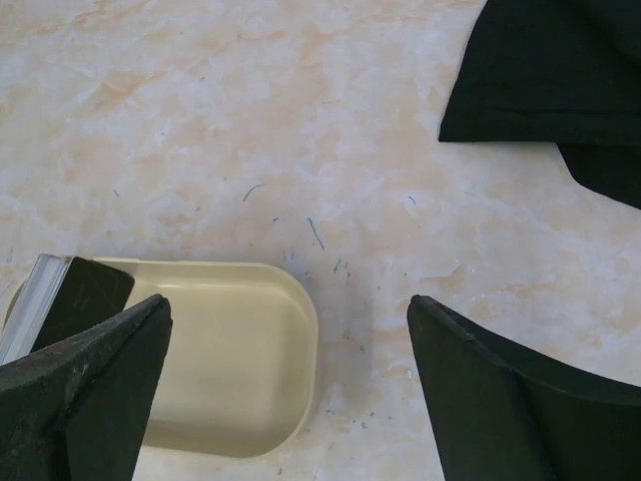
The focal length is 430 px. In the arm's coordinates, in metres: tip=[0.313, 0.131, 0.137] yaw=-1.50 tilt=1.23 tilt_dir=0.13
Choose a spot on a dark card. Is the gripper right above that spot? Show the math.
Dark card: pixel (84, 298)
Going straight down, the gripper lands at: (328, 347)
Gap right in the picture: about -0.139 m
Gap up in the picture: about 0.025 m
Picture right, in the arm's axes = (cos(yaw), sin(yaw)) = (cos(-1.50), sin(-1.50)) = (0.071, -0.997)
Picture up, in the arm's axes = (-sin(yaw), cos(yaw)) = (0.997, 0.071)
Move = gap right * picture right + gap up * picture up = -0.139 * (0.071, -0.997) + 0.025 * (0.997, 0.071) = (0.015, 0.140) m
Target = tip + move = (0.313, 0.131) + (0.015, 0.140) = (0.328, 0.271) m
Length of the move = sqrt(0.015^2 + 0.140^2) = 0.141 m
Lined up (within 0.02 m)? 0.141 >= 0.02, so no
